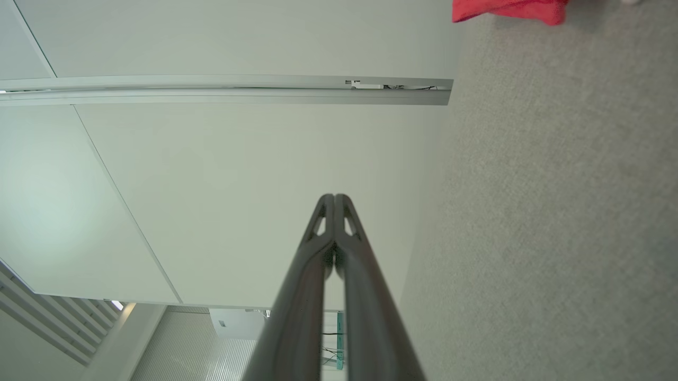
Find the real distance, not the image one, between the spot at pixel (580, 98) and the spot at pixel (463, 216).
About 161 mm.
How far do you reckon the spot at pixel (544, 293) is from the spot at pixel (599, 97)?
About 122 mm.
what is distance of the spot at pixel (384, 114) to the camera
About 671 mm.
